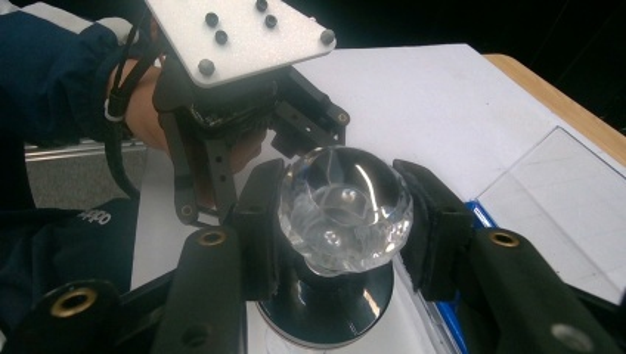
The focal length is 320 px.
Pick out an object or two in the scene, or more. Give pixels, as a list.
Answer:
- faceted clear glass stopper (343, 207)

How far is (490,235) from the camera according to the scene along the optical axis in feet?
0.235

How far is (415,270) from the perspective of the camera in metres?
0.087

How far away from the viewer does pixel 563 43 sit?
1160mm

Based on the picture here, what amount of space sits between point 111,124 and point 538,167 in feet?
1.028

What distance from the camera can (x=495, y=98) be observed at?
0.431m

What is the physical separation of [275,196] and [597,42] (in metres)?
1.487

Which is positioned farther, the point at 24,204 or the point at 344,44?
the point at 344,44

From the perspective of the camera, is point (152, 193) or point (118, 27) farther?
point (152, 193)

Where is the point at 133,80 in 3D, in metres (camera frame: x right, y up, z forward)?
(-0.107, 0.059, 0.191)

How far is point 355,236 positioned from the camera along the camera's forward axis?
79 millimetres

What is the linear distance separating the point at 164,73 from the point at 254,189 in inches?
4.10

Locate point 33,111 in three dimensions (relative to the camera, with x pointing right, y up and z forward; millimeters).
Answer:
(-196, 47, 224)

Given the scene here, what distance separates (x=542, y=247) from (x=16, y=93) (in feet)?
1.362

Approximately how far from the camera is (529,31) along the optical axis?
1.232 m

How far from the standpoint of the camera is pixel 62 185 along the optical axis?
42.87 inches

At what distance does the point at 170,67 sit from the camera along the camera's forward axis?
6.13 inches

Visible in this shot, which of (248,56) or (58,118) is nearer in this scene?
(248,56)
